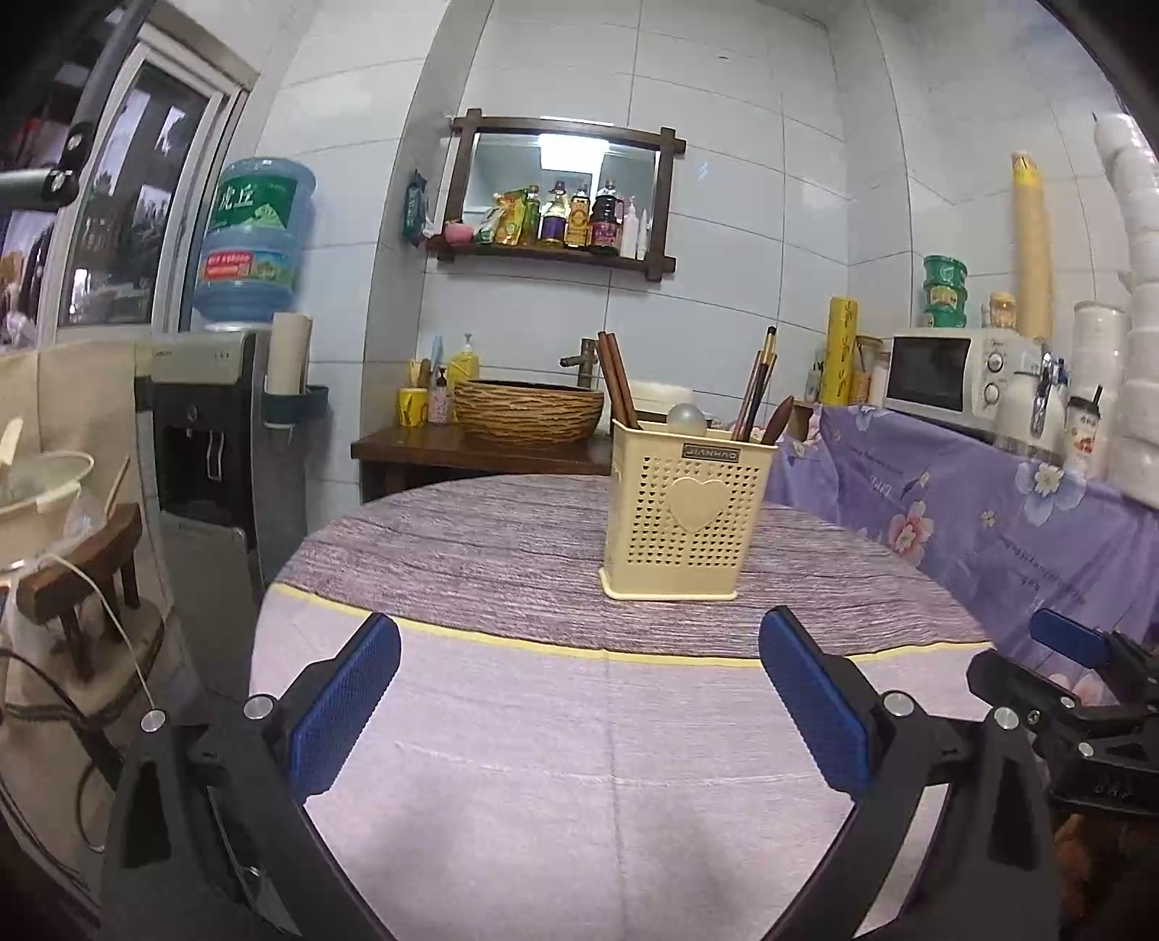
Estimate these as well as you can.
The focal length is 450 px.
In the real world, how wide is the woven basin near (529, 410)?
Something like 14.0 centimetres.
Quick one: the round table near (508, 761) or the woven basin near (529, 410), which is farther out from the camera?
The woven basin, by depth.
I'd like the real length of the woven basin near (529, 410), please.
Roughly 35.8 centimetres at its longest.
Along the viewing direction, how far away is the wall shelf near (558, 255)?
Maybe 122.0 centimetres.
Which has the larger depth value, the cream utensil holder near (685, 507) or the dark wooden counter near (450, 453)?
Looks like the dark wooden counter.
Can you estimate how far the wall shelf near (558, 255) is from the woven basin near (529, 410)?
About 59.1 centimetres.
